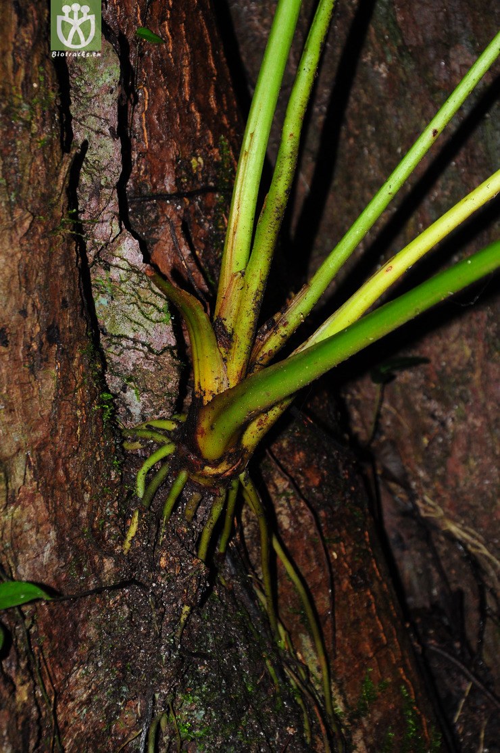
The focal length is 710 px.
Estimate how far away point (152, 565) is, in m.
0.435
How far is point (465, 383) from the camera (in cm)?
66.6
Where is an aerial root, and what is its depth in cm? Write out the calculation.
Location: (150, 466)
Opposite edges: (136, 489), (169, 442)
Span in the image = √((169 − 136)² + (489 − 442)²) = 57 px
True span ≈ 3.6 cm
Distance = focal length × true span ÷ span in the image = 710 × 3.6 ÷ 57 = 44.8 cm
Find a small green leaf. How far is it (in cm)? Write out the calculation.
Location: (394, 367)
Opposite edges: (370, 376), (428, 358)
Span in the image = √((428 − 370)² + (376 − 358)²) = 61 px
True span ≈ 5.6 cm
Distance = focal length × true span ÷ span in the image = 710 × 5.6 ÷ 61 = 65.2 cm
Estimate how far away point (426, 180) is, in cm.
63.8
